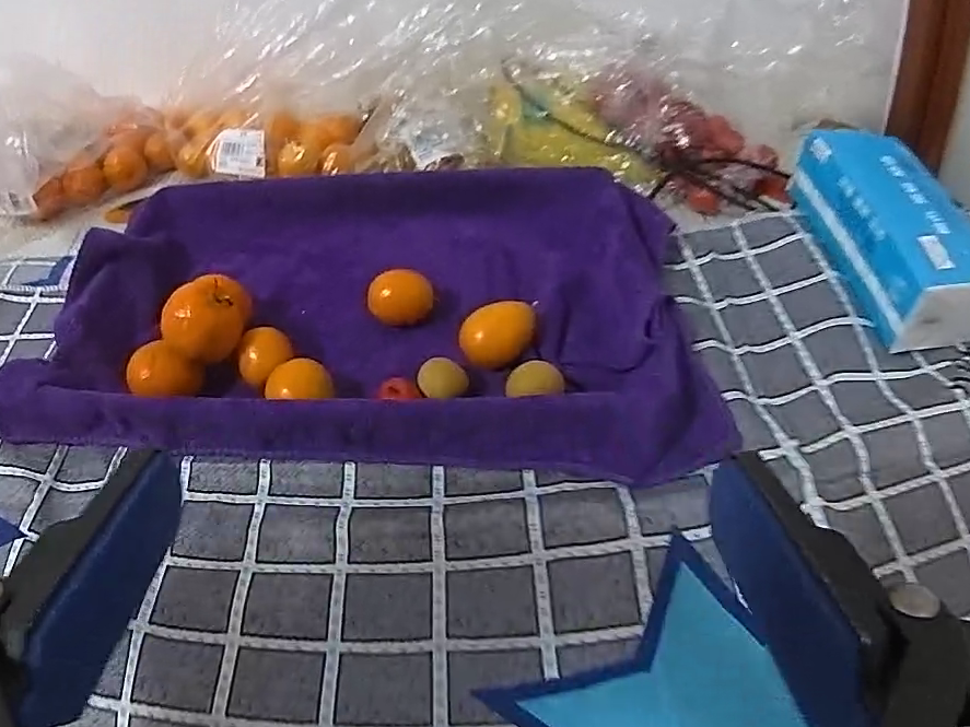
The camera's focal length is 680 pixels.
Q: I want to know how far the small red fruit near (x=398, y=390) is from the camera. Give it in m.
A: 0.328 metres
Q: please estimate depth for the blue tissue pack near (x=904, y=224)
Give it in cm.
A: 33.0 centimetres
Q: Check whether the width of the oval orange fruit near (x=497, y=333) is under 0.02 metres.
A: no
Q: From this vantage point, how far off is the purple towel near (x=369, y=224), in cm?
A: 46.6 centimetres
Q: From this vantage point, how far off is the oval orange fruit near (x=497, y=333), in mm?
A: 345 millimetres
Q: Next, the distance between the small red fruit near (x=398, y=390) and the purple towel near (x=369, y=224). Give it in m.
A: 0.168 metres
